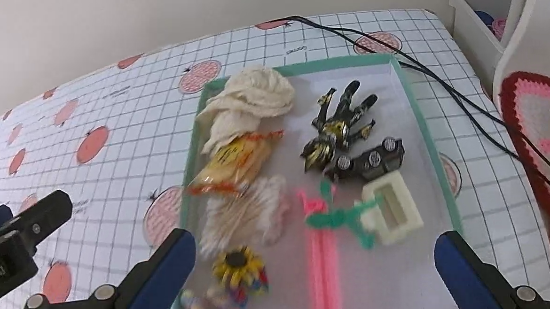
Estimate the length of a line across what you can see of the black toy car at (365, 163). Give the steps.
True size ≈ 6.8 cm
Edges: (329, 178), (403, 149)
Size in the image = √((403 − 329)² + (178 − 149)²) = 79 px
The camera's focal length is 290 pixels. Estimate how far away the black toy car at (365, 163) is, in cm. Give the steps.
Distance from the camera = focal length × true size ÷ size in the image = 290 × 6.8 ÷ 79 = 25.0 cm
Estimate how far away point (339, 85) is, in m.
0.33
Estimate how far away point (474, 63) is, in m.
0.45
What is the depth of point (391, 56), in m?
0.32
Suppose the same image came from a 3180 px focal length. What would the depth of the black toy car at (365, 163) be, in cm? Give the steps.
Distance from the camera = focal length × true size ÷ size in the image = 3180 × 6.8 ÷ 79 = 273.7 cm
